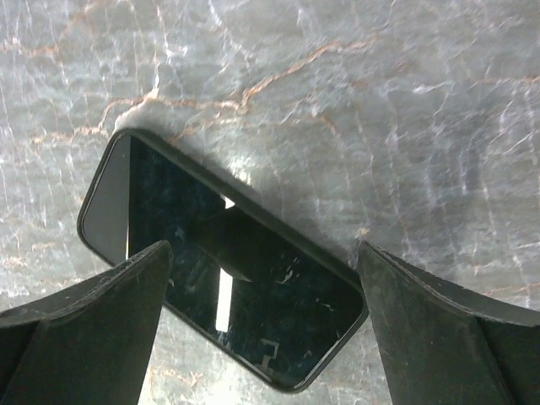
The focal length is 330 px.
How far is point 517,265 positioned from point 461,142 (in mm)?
57

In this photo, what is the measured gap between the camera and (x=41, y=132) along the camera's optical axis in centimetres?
19.1

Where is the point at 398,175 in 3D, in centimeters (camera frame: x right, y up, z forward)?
(5.6, 1.2, 14.2)

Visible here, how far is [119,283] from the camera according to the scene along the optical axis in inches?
3.86

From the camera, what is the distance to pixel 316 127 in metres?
0.15

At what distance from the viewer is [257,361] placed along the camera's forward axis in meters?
0.17

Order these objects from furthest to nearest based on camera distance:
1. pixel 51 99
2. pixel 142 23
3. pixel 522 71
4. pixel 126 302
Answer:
pixel 51 99 > pixel 142 23 > pixel 522 71 > pixel 126 302

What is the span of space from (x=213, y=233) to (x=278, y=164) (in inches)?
1.81

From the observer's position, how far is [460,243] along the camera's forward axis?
0.463 feet

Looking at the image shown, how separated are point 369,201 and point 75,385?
4.86 inches

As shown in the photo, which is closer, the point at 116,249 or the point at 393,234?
the point at 393,234

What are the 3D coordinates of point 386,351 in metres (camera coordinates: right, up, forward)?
(0.041, -0.052, 0.115)

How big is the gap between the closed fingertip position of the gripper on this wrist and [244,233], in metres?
0.01

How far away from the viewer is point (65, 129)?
18.6 cm

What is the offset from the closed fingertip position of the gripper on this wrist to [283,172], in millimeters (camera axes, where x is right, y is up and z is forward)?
(9, 35, 7)

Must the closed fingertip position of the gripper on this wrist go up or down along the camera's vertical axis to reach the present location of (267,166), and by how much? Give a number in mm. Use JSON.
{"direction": "up", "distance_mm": 38}

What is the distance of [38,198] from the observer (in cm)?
20.2

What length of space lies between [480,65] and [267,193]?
102 mm

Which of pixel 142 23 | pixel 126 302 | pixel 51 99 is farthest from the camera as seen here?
pixel 51 99

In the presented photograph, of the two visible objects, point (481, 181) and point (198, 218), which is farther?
point (198, 218)

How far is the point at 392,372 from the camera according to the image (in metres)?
0.11

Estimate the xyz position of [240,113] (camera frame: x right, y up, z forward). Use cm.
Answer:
(-1.3, 4.3, 15.6)

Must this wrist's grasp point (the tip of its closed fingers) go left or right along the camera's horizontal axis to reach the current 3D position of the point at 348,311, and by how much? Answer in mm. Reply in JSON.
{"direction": "right", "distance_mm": 38}

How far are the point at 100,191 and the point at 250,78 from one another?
0.324ft

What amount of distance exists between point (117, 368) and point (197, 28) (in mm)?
143

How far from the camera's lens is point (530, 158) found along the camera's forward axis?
0.13 meters
